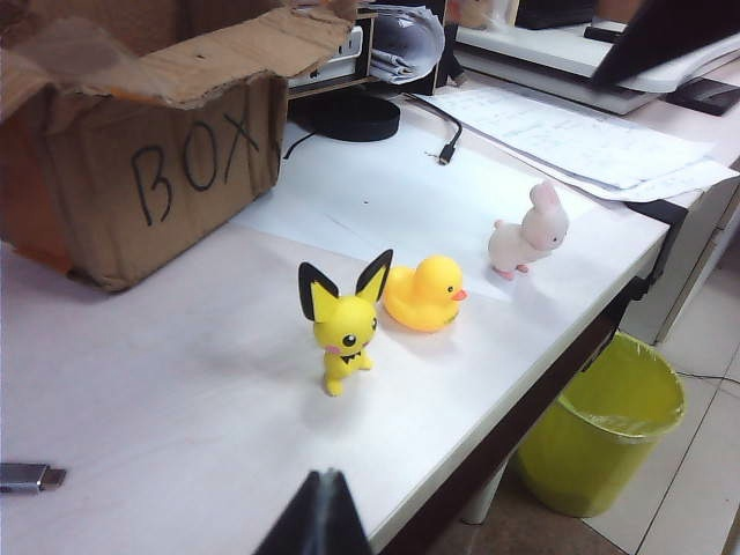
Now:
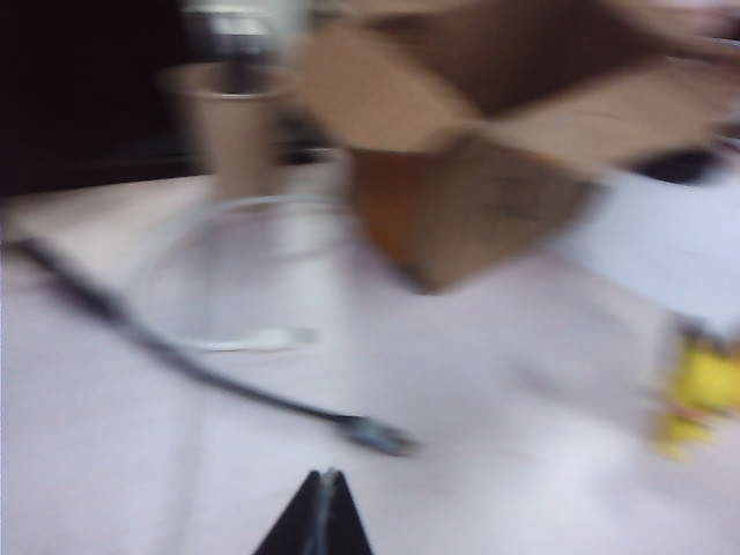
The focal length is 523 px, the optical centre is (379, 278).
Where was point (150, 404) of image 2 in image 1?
out of view
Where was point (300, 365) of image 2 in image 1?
out of view
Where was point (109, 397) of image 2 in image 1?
out of view
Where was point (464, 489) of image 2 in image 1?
[132, 489]
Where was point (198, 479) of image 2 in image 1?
out of view
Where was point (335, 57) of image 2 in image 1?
out of view
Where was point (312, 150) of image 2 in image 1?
out of view
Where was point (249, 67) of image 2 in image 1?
out of view
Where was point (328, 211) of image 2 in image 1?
out of view
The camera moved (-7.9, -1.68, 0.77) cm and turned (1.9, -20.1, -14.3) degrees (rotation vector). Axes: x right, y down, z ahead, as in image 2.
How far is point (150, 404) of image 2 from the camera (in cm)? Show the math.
In image 1: out of view, so can't triangulate
Estimated depth ~ 25.7 cm
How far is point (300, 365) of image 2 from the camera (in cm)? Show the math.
In image 1: out of view, so can't triangulate
Estimated depth ~ 28.4 cm
